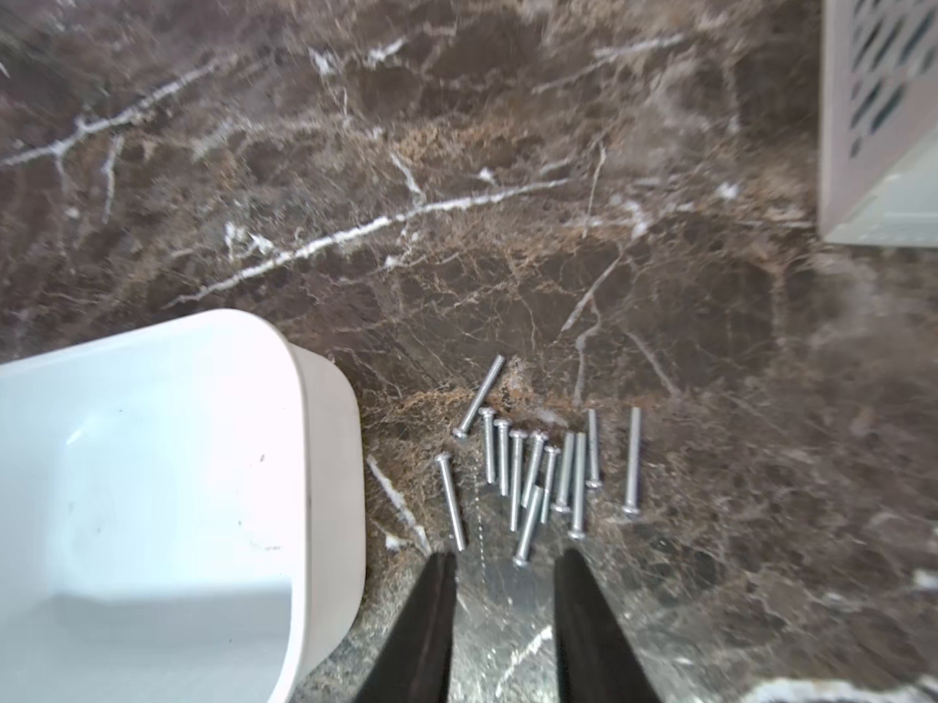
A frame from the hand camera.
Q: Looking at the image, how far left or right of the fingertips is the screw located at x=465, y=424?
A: Estimate: 1.7 centimetres to the left.
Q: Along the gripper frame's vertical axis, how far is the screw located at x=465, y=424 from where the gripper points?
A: It's 4.8 centimetres down in the gripper's frame.
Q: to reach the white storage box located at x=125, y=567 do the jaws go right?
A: No.
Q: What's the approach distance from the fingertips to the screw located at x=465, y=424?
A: It's 11.2 centimetres.
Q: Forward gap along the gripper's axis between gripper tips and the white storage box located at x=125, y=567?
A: 11.1 centimetres or so.
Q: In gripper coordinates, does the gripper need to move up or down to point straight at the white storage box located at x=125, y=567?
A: It's down.
